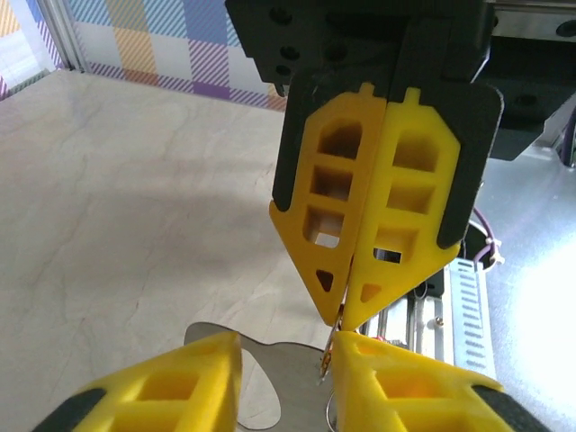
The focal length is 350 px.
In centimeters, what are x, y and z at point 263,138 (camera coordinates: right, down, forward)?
(-3.4, -13.7, 61.5)

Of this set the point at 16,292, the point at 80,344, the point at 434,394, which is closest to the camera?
the point at 434,394

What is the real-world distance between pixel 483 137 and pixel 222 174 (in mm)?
482

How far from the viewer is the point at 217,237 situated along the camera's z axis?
0.456 m

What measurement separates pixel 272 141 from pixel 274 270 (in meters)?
0.268

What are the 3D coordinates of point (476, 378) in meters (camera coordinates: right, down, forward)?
(0.037, 0.031, 0.066)

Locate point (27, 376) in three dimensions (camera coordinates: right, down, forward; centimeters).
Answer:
(-23.8, 14.8, 32.5)

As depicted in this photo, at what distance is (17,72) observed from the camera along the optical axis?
0.709 meters

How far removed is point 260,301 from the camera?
0.394 m

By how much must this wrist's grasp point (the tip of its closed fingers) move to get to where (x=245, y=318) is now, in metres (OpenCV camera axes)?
(-0.041, 0.073, 0.287)

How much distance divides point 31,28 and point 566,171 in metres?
1.050

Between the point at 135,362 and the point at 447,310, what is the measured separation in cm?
33.6

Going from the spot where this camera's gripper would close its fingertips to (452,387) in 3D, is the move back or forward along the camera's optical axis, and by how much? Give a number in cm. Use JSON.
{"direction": "back", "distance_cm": 3.0}

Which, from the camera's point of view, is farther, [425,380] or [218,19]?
[218,19]

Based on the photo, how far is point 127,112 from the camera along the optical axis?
65.1 centimetres

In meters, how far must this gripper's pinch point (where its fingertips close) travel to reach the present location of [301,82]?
0.071

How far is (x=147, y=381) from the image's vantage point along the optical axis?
6.9 centimetres

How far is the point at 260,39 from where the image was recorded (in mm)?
109

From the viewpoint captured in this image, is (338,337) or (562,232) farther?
(562,232)

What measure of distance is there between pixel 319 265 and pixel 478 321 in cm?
37.5

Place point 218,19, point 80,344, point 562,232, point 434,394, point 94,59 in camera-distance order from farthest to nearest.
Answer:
point 94,59, point 218,19, point 562,232, point 80,344, point 434,394

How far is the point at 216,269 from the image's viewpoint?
0.421 metres

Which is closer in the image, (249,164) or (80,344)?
(80,344)

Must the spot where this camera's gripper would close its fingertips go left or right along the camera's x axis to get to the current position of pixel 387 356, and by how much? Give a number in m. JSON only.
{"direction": "right", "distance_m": 0.021}

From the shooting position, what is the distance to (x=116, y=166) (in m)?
0.541

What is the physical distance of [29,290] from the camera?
1.270 feet
